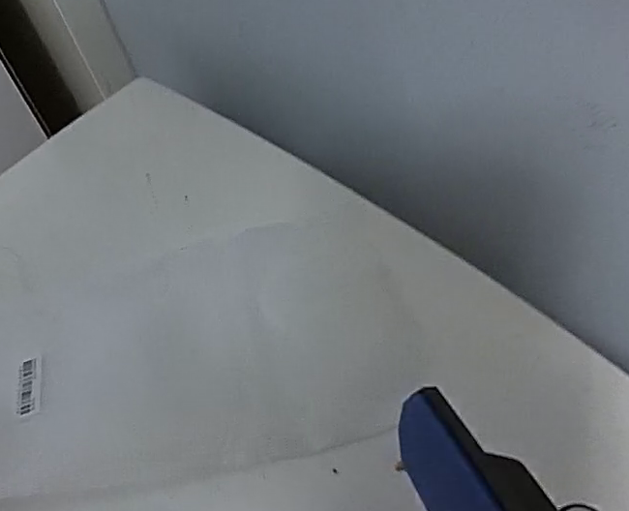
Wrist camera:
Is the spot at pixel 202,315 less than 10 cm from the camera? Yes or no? No.
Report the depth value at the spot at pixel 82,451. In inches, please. 7.4 in.
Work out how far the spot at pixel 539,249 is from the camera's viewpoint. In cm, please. 26.7 cm.
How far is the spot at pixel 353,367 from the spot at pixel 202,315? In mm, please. 61 mm.
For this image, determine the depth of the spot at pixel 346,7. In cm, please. 24.5 cm.
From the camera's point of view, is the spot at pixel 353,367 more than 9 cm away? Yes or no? Yes.
